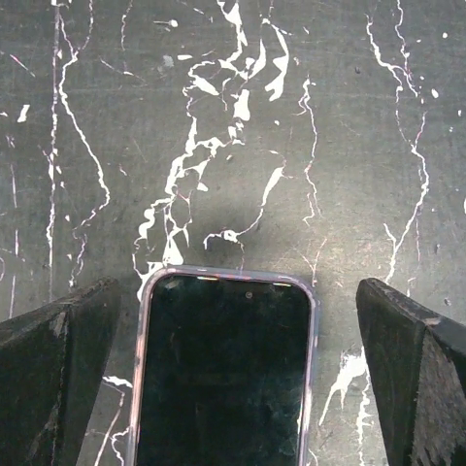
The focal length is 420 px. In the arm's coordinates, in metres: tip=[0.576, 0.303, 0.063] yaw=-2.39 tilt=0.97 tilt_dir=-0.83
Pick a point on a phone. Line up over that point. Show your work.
Phone: pixel (228, 322)
Spot straight below the gripper: (237, 285)
Offset right in the image ≈ -0.004 m
Offset up in the image ≈ -0.016 m
Image right, in the arm's axes = (cos(yaw), sin(yaw)) = (cos(-2.39), sin(-2.39)) = (-0.731, -0.683)
Image up, in the arm's axes = (-sin(yaw), cos(yaw)) = (0.683, -0.731)
Move = offset right × image right + offset up × image up = -0.004 × (-0.731, -0.683) + (-0.016) × (0.683, -0.731) = (-0.008, 0.014) m
Goal = tip + move = (0.576, 0.303) + (-0.008, 0.014) = (0.568, 0.317) m
Distance to move = √((-0.008)² + 0.014²) = 0.016 m
Lined up to begin with (within 0.02 m)? 0.016 < 0.02, so yes
